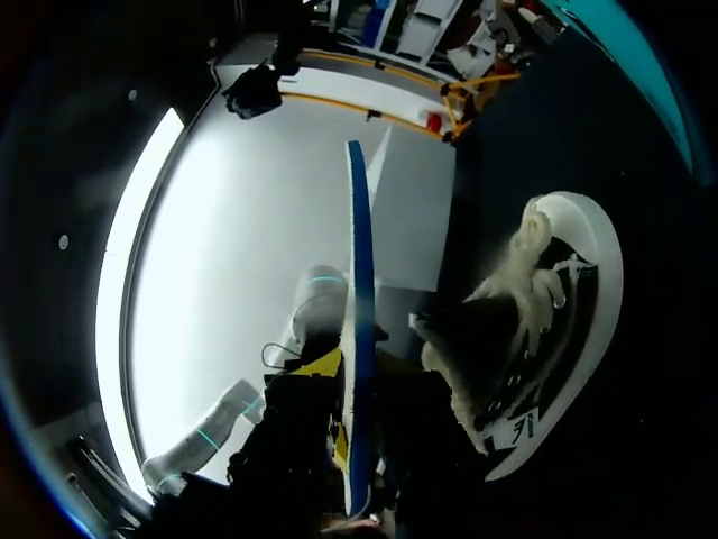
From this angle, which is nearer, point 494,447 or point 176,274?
point 494,447

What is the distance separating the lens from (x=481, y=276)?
0.275m

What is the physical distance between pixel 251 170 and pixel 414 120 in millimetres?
1547

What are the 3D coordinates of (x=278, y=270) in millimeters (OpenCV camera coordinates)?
(-548, 20, 1514)

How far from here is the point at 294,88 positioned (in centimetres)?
167.6

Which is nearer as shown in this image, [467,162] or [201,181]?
[467,162]

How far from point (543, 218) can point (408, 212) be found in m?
0.279

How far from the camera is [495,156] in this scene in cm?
27.9

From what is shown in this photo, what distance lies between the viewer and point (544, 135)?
0.585ft

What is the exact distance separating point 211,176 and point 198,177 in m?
0.135

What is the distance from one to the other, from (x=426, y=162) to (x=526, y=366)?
383 mm

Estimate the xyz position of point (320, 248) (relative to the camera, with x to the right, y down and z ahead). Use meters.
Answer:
(-0.275, -0.122, 1.571)

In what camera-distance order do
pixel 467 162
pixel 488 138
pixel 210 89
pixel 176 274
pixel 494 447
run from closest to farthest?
pixel 494 447
pixel 488 138
pixel 467 162
pixel 176 274
pixel 210 89

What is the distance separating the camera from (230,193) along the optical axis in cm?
149.9

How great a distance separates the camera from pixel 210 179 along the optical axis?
148.0 centimetres

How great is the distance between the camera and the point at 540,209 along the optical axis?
0.128 m

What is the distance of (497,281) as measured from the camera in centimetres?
13.2

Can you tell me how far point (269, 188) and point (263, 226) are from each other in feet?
0.942

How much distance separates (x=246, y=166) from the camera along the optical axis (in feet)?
5.028

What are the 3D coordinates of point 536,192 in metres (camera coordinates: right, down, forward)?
(0.189, -0.080, 0.195)

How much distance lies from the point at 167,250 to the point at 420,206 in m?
1.870

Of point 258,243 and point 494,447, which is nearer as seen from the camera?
point 494,447

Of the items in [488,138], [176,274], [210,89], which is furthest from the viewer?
[210,89]
